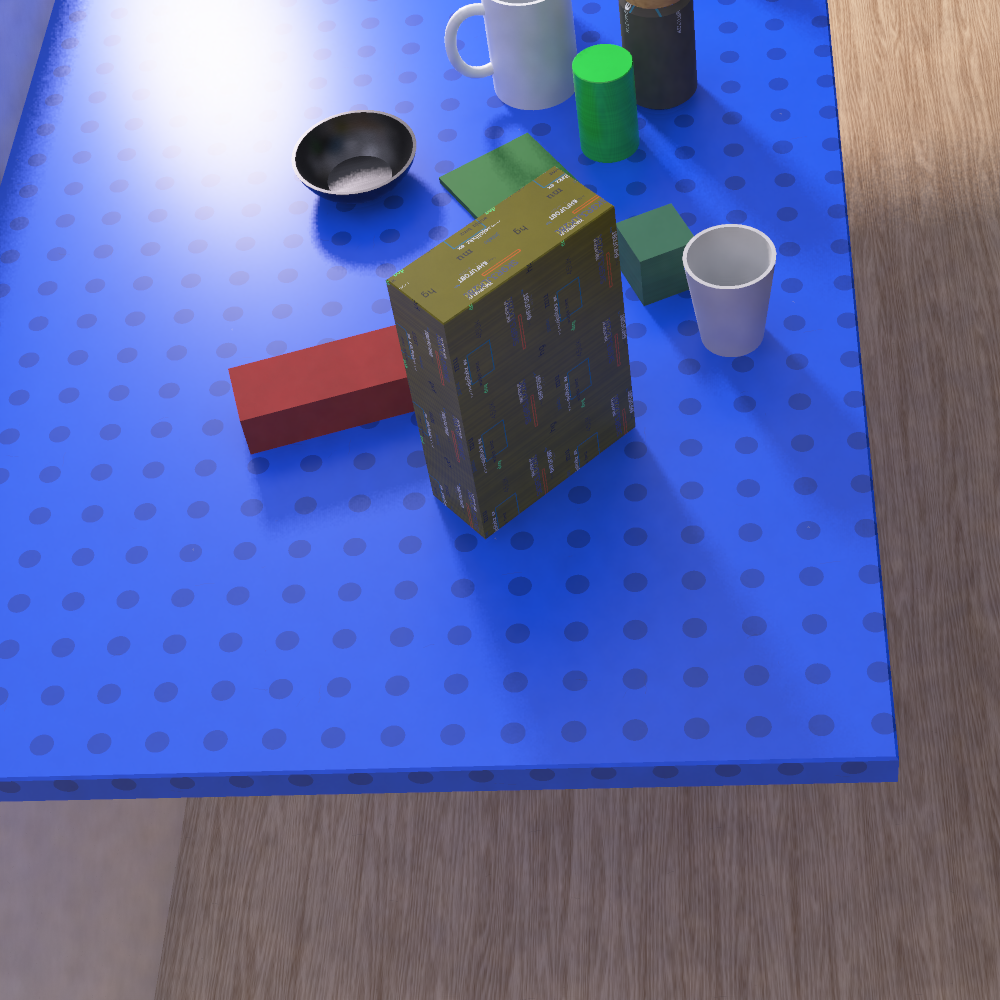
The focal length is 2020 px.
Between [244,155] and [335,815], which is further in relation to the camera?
[335,815]

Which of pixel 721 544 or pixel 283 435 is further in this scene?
pixel 283 435

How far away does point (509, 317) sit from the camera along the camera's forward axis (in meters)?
1.310

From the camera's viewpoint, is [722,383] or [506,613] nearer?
[506,613]

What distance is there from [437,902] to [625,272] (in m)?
0.834

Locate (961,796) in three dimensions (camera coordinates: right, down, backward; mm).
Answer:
(489, 314, -2142)

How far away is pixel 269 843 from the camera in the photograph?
2203 mm

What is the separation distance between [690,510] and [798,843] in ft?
2.630

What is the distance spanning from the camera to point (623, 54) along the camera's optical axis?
5.342ft

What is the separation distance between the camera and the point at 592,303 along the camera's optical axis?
4.474ft

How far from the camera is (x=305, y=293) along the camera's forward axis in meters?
1.618

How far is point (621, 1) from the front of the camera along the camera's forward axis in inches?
64.72

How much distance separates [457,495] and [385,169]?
1.274 ft

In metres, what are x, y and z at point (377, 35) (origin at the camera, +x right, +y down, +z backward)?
(-0.110, -0.418, -1.819)

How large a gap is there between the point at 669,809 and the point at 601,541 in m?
0.815

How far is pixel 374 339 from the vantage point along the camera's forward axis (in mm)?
1523

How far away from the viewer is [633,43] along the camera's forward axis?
1658 mm
